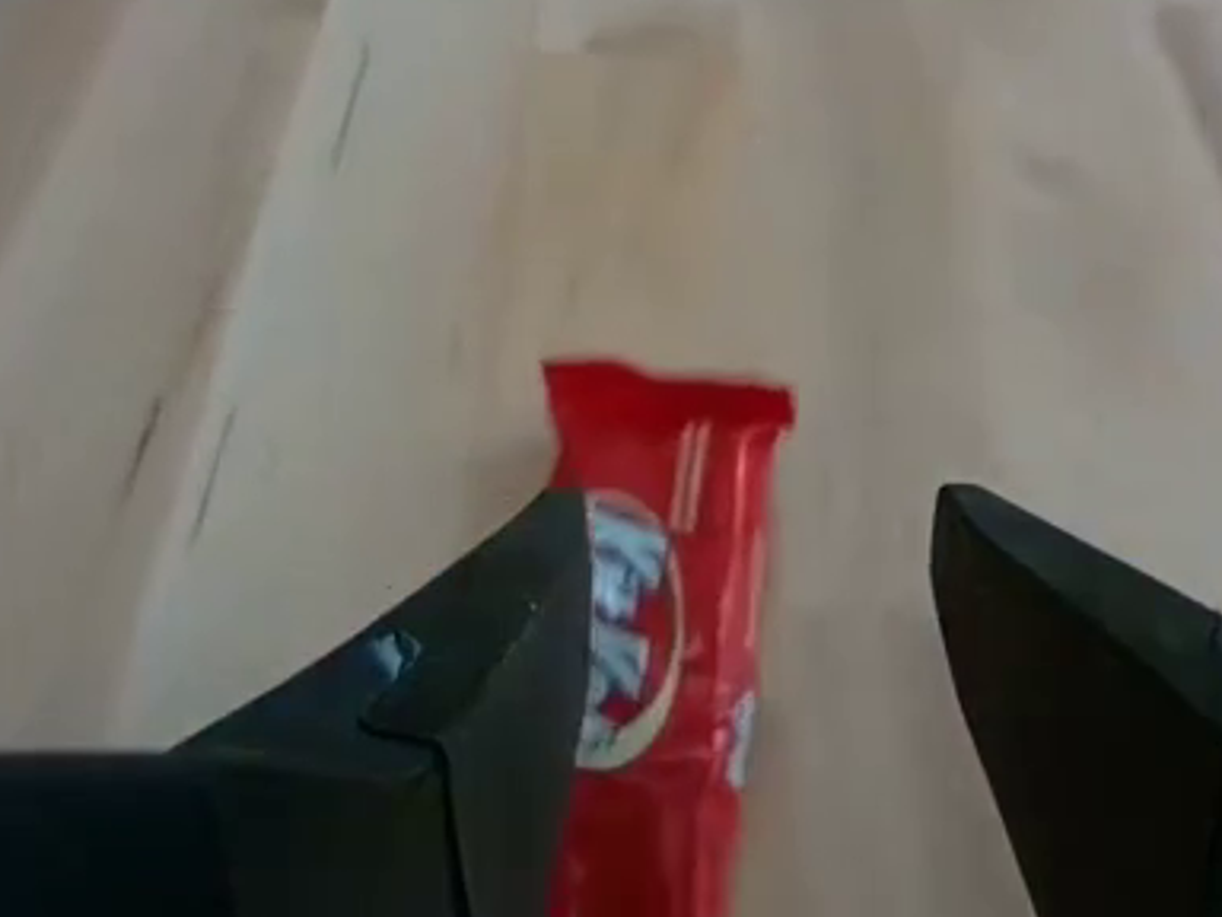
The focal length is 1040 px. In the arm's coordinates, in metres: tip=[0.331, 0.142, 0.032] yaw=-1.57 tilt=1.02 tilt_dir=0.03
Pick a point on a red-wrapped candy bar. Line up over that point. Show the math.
Red-wrapped candy bar: pixel (673, 565)
Going straight down, the gripper lands at: (782, 685)
Error right in the image ~ -0.014 m
Error up in the image ~ 0.011 m
Image right, in the arm's axes = (cos(yaw), sin(yaw)) = (cos(-1.57), sin(-1.57)) = (0.001, -1.000)
Image up, in the arm's axes = (-sin(yaw), cos(yaw)) = (1.000, 0.001)
Move = error right * image right + error up * image up = -0.014 * (0.001, -1.000) + 0.011 * (1.000, 0.001) = (0.011, 0.014) m
Target = tip + move = (0.331, 0.142) + (0.011, 0.014) = (0.342, 0.156) m
Distance to move = sqrt(0.011**2 + 0.014**2) = 0.018 m
Lined up before moving (within 0.02 m)? 0.018 < 0.02, so yes
